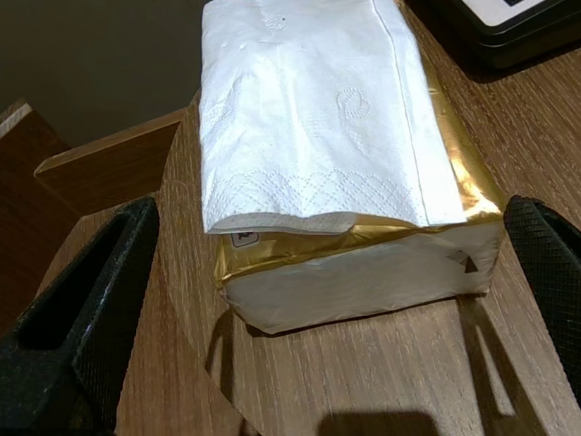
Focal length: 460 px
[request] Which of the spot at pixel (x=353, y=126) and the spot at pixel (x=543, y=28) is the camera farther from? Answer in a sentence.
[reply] That would be the spot at pixel (x=543, y=28).
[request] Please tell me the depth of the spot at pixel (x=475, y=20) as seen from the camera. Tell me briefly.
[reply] Depth: 24.0 centimetres.
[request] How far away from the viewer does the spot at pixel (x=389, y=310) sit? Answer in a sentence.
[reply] It's 18.9 centimetres away.
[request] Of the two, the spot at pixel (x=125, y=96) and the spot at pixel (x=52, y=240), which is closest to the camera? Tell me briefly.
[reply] Looks like the spot at pixel (x=52, y=240).
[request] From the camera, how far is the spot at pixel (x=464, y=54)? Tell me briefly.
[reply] 26.9 centimetres, roughly.
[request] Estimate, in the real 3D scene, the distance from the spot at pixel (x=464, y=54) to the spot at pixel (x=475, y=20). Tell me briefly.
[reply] ~3.0 centimetres
